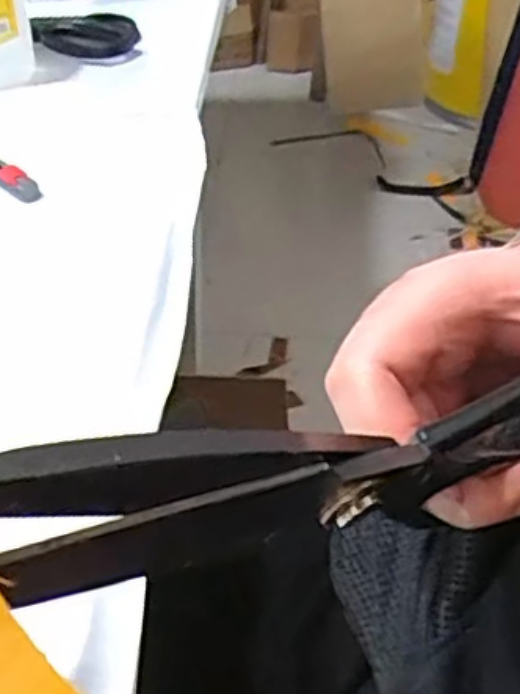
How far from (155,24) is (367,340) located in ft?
1.775

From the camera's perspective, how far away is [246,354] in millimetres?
1547

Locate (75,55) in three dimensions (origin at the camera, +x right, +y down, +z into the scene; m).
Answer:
(-0.139, -0.218, 0.658)

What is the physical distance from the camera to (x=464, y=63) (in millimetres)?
1969

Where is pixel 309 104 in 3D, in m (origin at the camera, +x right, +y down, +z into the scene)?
(0.112, -0.574, 2.140)

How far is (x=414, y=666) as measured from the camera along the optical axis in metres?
0.323

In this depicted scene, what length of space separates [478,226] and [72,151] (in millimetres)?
1243

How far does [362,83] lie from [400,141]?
1.168 meters

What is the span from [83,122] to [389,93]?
352 millimetres

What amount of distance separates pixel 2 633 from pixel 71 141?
0.615m

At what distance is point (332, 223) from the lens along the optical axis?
194.8 cm

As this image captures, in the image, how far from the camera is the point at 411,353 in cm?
25.8

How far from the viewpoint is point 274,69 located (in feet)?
7.599

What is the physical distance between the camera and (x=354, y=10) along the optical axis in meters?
0.804

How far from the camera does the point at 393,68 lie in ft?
2.882

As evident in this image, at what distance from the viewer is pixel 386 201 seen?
191.5cm

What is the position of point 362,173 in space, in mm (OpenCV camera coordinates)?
(221, -382, 2000)
